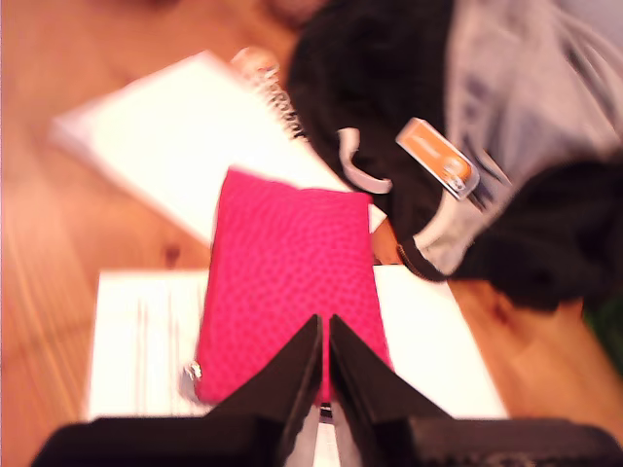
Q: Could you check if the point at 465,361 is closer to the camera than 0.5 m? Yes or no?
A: yes
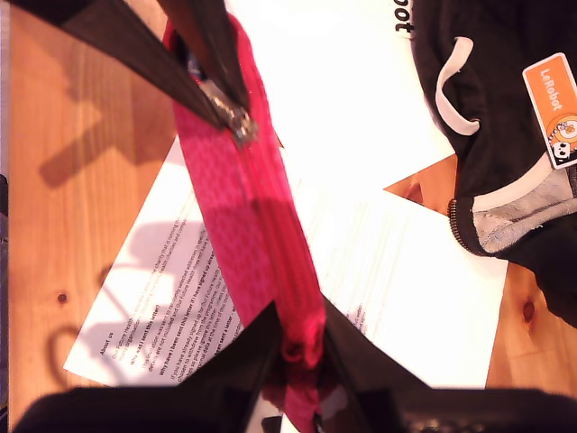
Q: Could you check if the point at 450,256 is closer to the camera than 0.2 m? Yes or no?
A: no
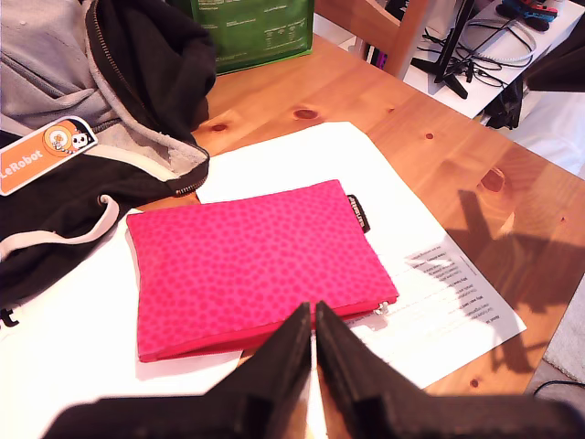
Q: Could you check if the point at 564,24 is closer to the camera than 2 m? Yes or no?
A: yes
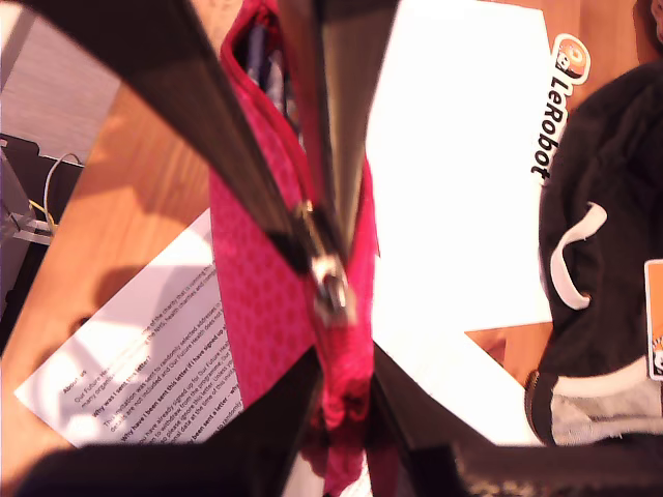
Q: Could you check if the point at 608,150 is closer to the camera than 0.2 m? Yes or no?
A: no
